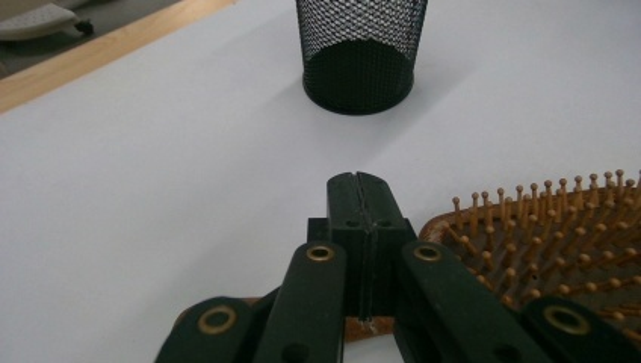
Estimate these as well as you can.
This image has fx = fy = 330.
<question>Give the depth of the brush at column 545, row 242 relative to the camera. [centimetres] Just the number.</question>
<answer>14.3</answer>
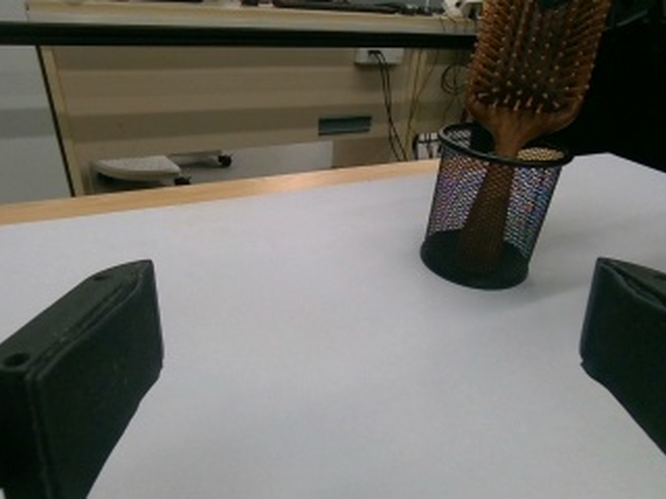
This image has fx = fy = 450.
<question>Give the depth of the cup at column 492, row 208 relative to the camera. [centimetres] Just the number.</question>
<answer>29.8</answer>
